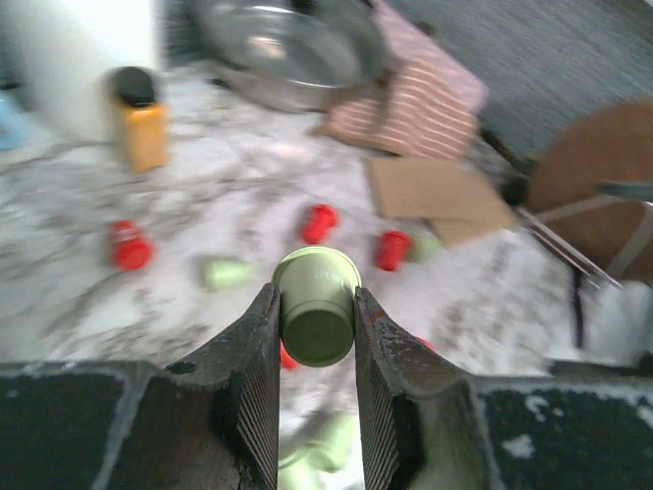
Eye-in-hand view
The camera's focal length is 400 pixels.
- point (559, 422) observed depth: 3 cm.
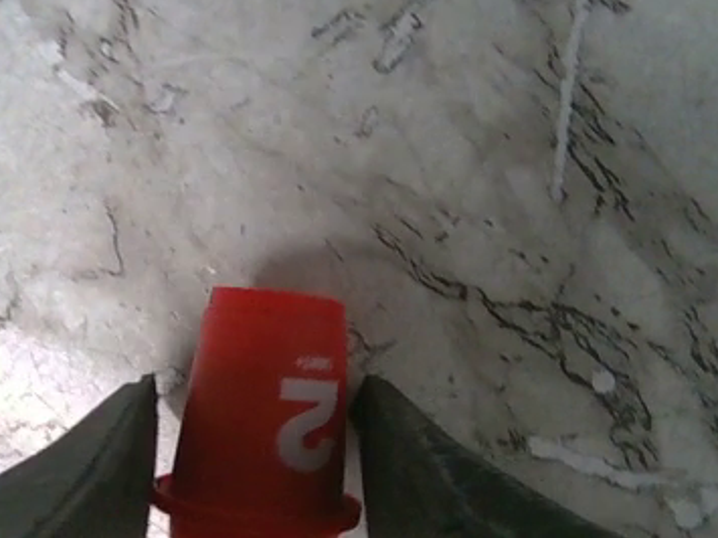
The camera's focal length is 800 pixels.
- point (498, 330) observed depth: 15 cm.
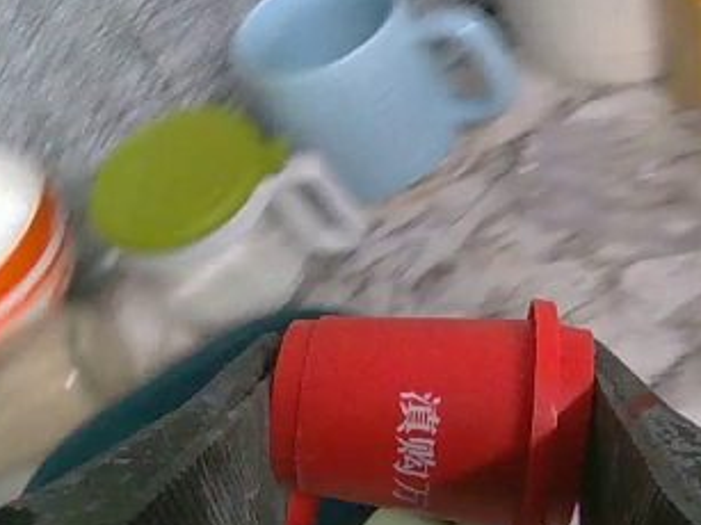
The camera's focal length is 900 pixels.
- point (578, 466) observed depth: 12 cm.
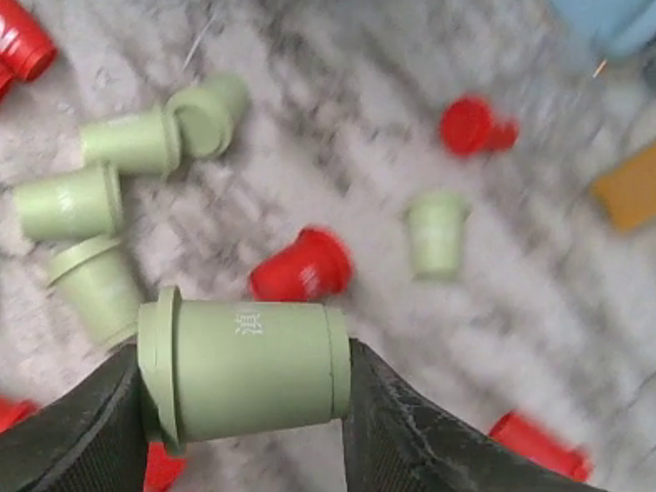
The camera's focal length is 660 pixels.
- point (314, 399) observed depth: 13 cm.
